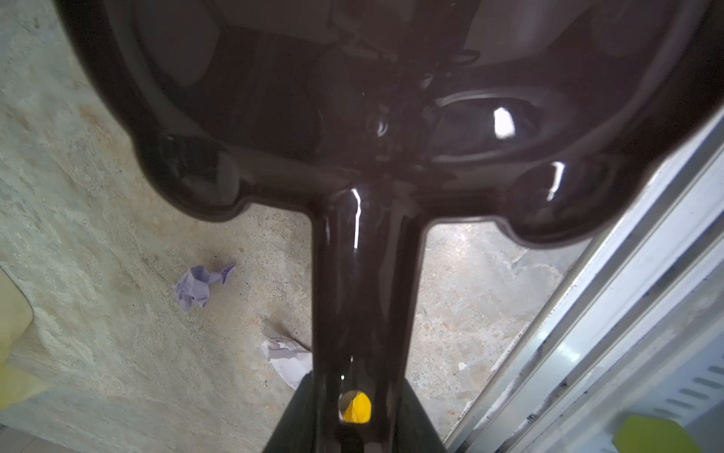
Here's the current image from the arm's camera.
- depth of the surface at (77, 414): 38.6 cm
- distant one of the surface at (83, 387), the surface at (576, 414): the surface at (83, 387)
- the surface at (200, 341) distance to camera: 24.9 cm
